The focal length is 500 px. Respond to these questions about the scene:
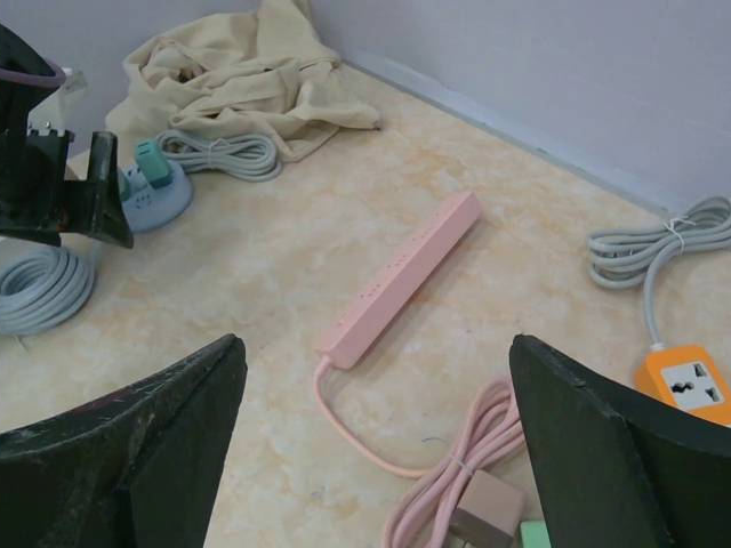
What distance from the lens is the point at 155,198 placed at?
617 mm

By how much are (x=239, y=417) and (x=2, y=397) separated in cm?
25.1

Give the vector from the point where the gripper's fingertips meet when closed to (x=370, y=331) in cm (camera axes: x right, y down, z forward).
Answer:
(0.0, 2.9, 28.4)

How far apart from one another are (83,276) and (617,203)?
59.4 centimetres

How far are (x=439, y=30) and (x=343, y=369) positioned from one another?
0.482 meters

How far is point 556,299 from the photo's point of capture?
1.516 feet

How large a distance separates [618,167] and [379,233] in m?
0.288

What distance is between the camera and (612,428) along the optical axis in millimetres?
81

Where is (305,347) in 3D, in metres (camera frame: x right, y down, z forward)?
(-0.056, 0.070, 0.475)

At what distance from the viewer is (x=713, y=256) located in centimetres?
46.2

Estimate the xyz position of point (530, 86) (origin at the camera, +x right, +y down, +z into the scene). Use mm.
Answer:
(203, -230, 594)

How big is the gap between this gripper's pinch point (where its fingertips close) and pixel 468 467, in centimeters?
25.1

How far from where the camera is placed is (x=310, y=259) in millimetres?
549

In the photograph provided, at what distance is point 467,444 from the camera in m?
0.366

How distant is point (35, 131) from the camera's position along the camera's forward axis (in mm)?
461

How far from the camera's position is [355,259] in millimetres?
538

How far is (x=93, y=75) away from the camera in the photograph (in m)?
0.771

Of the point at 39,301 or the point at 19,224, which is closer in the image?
the point at 19,224

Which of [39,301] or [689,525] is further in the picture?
[39,301]

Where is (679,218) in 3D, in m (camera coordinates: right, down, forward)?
(0.301, -0.053, 0.454)

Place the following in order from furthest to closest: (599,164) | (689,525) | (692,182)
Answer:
1. (599,164)
2. (692,182)
3. (689,525)

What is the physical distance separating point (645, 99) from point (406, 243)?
11.27 inches

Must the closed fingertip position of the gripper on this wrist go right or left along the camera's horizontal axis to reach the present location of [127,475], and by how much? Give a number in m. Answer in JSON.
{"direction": "left", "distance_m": 0.044}

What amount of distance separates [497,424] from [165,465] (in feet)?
1.130

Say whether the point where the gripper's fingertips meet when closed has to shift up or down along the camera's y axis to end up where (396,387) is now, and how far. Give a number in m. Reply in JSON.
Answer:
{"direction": "down", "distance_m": 0.078}

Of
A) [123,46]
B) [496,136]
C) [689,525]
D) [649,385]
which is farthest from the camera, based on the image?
[123,46]
